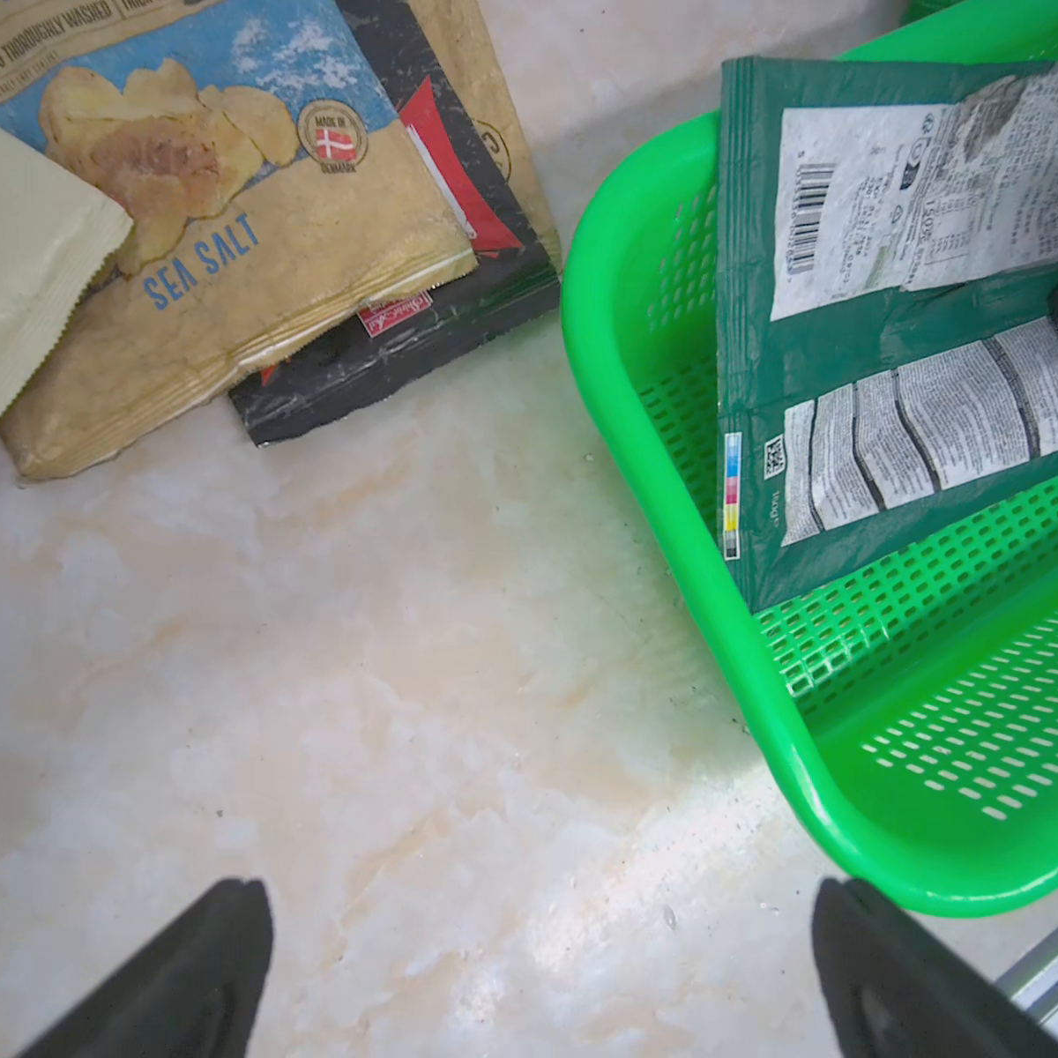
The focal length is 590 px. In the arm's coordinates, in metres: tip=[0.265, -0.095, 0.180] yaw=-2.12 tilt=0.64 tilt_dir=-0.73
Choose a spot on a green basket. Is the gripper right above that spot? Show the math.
Green basket: pixel (994, 696)
Spot straight below the gripper: (472, 744)
Gap right in the picture ≈ 0.224 m
Gap up in the picture ≈ 0.020 m
Picture right, in the arm's axes = (cos(yaw), sin(yaw)) = (cos(-2.12), sin(-2.12)) = (-0.522, -0.853)
Picture up, in the arm's axes = (-sin(yaw), cos(yaw)) = (0.853, -0.522)
Move = gap right × picture right + gap up × picture up = 0.224 × (-0.522, -0.853) + 0.020 × (0.853, -0.522) = (-0.100, -0.202) m
Target = tip + move = (0.265, -0.095) + (-0.100, -0.202) = (0.165, -0.297) m
Distance to move = √((-0.100)² + (-0.202)²) = 0.225 m
Lined up (within 0.02 m)? 0.225 ≥ 0.02, so no
